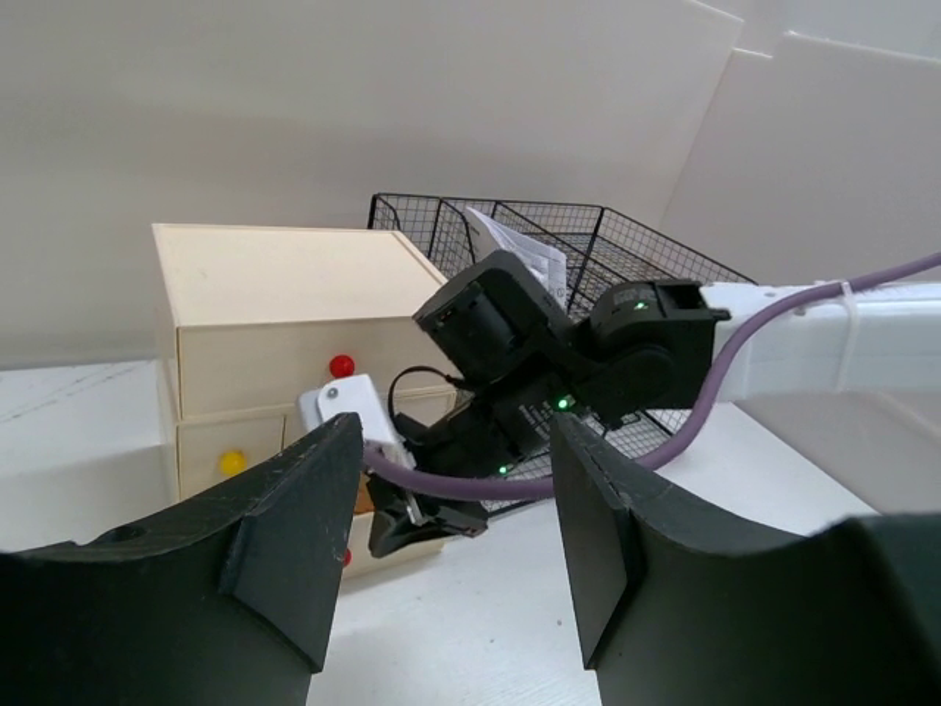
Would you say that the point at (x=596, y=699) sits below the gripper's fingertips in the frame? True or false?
True.
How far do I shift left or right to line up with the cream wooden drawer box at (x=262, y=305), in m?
0.14 m left.
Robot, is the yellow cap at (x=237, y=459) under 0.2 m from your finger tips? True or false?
False.
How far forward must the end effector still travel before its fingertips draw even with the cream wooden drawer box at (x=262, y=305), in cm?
~21 cm.
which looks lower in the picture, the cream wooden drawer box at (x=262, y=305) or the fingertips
The fingertips.
